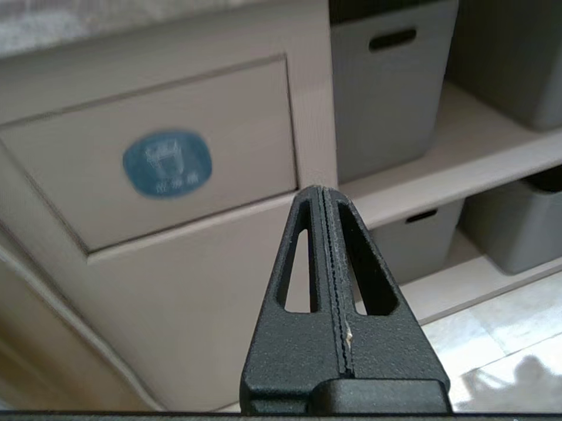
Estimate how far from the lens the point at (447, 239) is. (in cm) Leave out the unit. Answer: 93.4
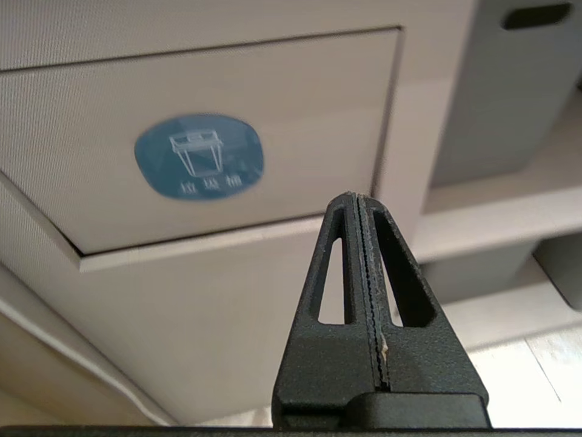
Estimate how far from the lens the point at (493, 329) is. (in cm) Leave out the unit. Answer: 86.9
